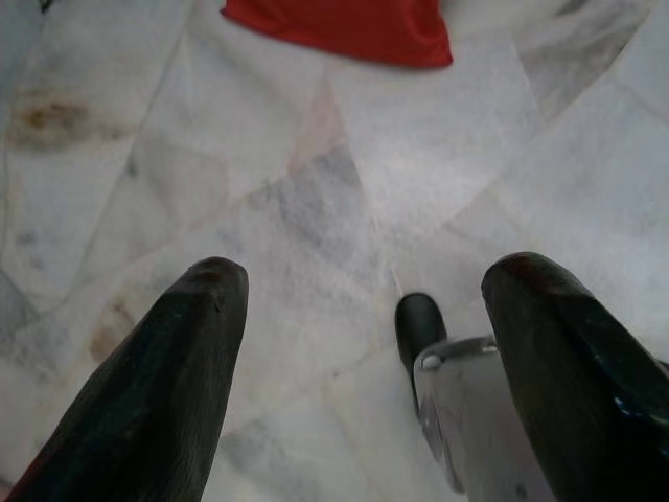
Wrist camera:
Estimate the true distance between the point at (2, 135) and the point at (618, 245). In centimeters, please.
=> Roughly 105.8 cm.
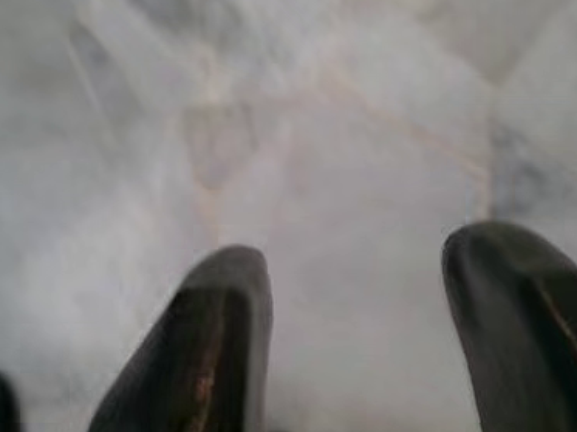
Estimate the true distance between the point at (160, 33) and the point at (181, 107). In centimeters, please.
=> Roughly 8.8 cm.
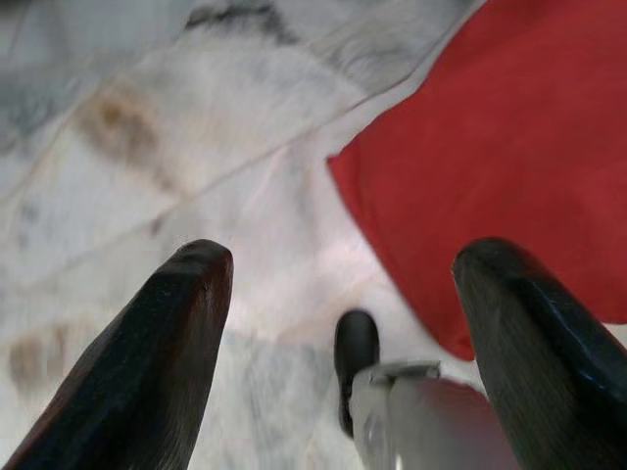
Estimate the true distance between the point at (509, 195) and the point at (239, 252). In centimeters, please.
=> Roughly 41.2 cm.
